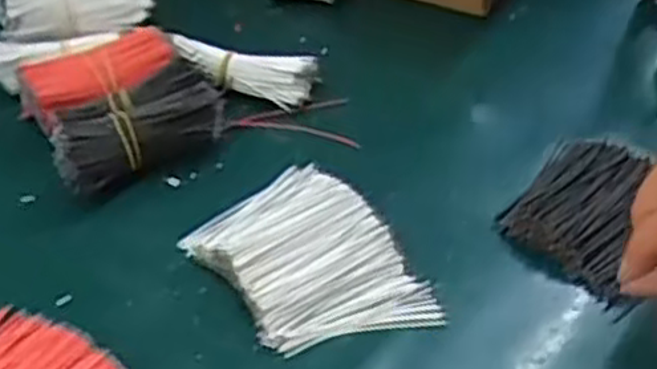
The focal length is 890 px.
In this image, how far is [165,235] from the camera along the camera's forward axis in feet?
1.62

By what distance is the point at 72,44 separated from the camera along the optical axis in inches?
23.95

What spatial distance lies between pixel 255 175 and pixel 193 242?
0.202ft

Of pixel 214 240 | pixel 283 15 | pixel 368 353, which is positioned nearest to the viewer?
pixel 368 353

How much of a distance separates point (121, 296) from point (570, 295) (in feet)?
0.75

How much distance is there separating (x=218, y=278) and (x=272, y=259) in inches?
1.44

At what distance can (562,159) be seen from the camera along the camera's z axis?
0.50 m

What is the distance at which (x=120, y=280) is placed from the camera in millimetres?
472

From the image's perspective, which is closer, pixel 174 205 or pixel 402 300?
pixel 402 300

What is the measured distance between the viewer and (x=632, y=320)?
16.92 inches

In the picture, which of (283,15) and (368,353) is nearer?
(368,353)

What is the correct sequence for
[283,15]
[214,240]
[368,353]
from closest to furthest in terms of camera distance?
[368,353] < [214,240] < [283,15]

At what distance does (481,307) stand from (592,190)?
9.1 centimetres

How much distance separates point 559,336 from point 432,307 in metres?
0.07

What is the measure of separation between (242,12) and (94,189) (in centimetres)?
21.2

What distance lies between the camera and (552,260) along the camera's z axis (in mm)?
460

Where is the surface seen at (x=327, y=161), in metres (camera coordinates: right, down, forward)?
(-0.001, -0.014, 0.527)

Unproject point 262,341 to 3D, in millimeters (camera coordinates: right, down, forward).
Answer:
(-32, 76, 435)

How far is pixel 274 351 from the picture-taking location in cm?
43.3

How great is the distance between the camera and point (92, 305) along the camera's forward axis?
1.507 feet

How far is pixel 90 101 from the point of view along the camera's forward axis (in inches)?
21.77

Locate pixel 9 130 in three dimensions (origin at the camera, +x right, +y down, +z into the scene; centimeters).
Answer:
(-20.1, -3.4, 58.4)
